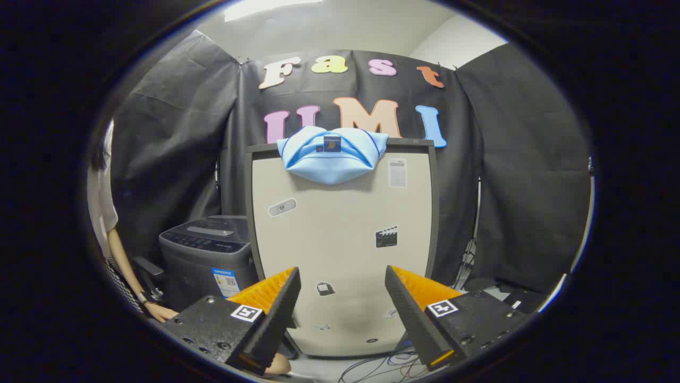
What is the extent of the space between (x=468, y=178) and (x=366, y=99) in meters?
0.745

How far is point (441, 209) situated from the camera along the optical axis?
0.814 m

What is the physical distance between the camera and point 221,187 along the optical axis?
2.465 feet

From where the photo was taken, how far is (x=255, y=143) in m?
0.773

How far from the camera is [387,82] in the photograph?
738 mm

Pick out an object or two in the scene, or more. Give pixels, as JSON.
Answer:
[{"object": "washing machine", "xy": [204, 255]}, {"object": "beige panel", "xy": [342, 244]}, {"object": "person", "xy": [114, 234]}]

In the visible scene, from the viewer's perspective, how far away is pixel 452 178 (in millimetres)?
796

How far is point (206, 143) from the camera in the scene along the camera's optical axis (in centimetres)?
63.0

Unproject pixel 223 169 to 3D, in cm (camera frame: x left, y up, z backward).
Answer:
(62.9, 17.4, -74.2)

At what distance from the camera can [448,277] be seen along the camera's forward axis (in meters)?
0.845

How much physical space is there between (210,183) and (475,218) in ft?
4.934

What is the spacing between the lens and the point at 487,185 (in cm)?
76.3

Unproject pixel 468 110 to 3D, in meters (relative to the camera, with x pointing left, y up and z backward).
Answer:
(-0.783, 0.633, -0.738)

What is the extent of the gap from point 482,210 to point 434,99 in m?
0.806

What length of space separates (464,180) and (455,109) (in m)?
0.498
